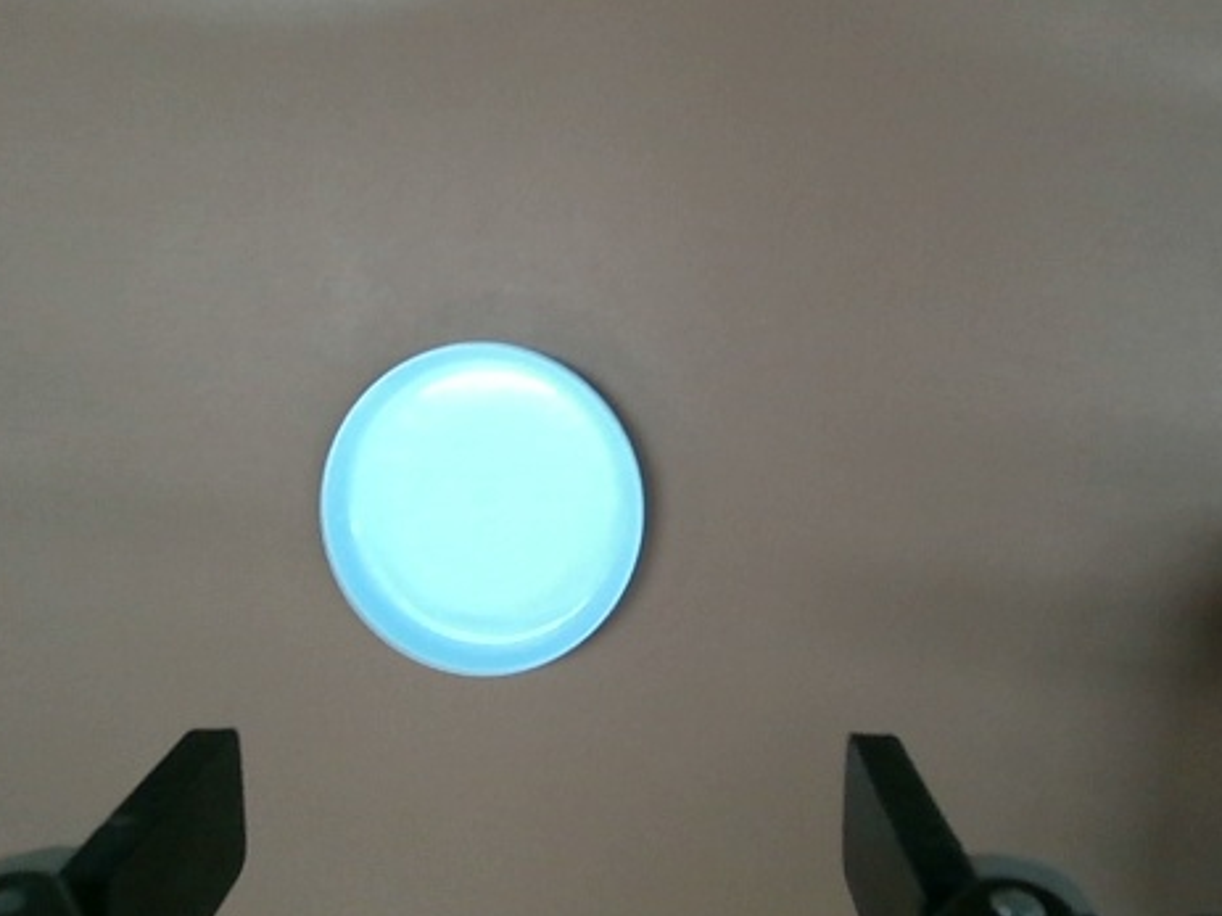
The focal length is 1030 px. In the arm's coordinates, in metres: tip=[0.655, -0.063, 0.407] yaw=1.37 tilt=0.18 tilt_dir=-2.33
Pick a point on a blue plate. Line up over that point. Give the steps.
Blue plate: pixel (486, 508)
Spot straight below the gripper: (707, 521)
Error right in the image ≈ -0.124 m
Error up in the image ≈ 0.008 m
Image right, in the arm's axes = (cos(yaw), sin(yaw)) = (cos(1.37), sin(1.37)) = (0.199, 0.980)
Image up, in the arm's axes = (-sin(yaw), cos(yaw)) = (-0.980, 0.199)
Move = error right × image right + error up × image up = -0.124 × (0.199, 0.980) + 0.008 × (-0.980, 0.199) = (-0.033, -0.120) m
New position = tip + move = (0.655, -0.063) + (-0.033, -0.120) = (0.622, -0.183) m
Length of the move = √((-0.033)² + (-0.120)²) = 0.124 m
Lined up before the move (within 0.02 m)? 0.124 ≥ 0.02, so no
